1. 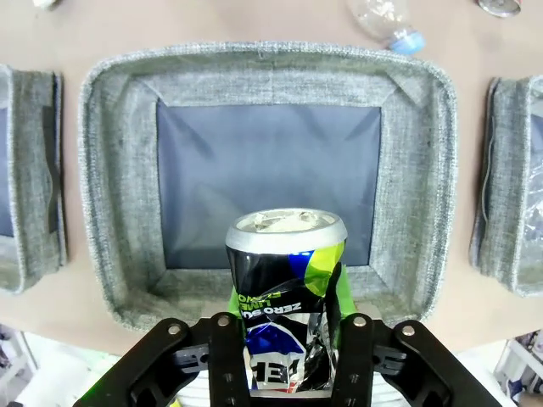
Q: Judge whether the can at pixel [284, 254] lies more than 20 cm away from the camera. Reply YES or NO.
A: NO.
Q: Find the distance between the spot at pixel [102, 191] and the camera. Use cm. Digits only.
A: 22.2
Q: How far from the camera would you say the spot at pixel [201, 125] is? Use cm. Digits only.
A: 26.5
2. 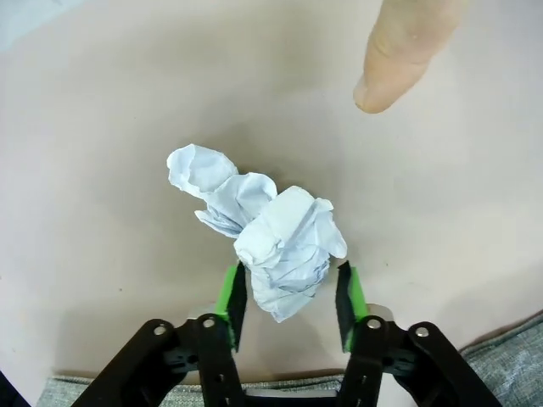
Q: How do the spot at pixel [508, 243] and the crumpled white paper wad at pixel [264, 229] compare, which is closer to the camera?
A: crumpled white paper wad at pixel [264, 229]
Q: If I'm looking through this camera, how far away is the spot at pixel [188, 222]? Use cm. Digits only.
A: 15.2
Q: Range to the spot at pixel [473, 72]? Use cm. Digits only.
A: 12.7
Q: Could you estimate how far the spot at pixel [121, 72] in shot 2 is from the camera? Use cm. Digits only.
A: 12.4
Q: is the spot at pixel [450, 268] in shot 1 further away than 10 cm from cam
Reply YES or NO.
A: YES.
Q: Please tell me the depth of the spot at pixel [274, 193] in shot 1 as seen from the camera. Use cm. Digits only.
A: 28.2
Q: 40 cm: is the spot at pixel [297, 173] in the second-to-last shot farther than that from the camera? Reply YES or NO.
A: NO.
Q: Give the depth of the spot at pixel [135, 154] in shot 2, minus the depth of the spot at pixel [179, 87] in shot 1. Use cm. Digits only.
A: -11.1
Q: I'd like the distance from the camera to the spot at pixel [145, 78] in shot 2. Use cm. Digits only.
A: 12.6
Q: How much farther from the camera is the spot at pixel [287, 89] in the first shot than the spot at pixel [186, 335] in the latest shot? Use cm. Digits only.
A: 15.6
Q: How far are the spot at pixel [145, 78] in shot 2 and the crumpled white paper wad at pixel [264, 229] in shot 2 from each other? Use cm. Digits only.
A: 8.9
